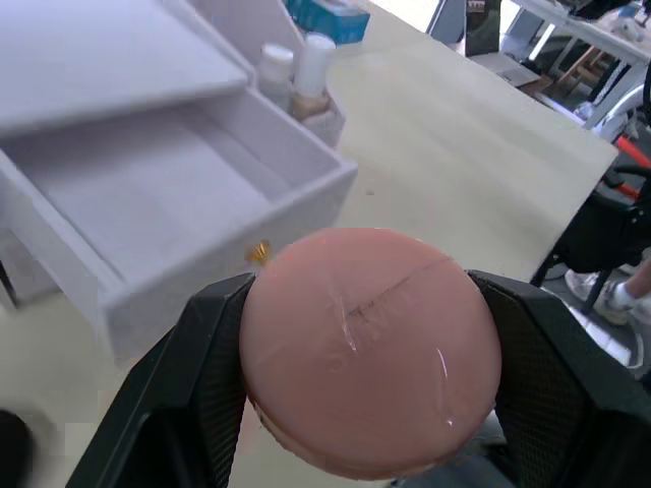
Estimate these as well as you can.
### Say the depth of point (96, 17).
238 millimetres.

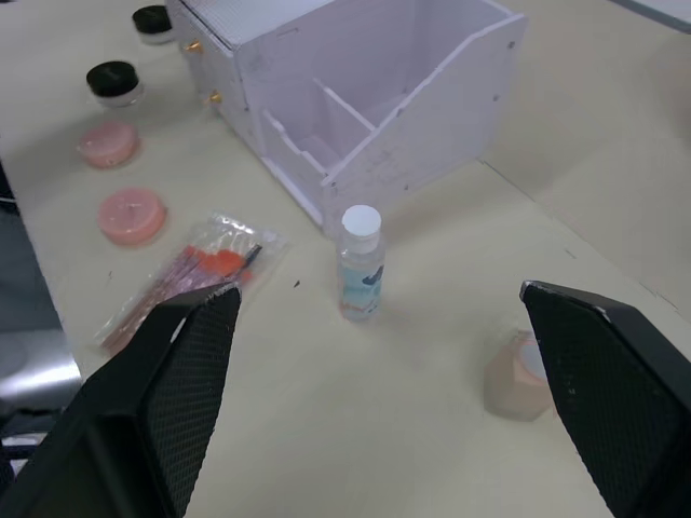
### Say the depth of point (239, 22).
337 millimetres.

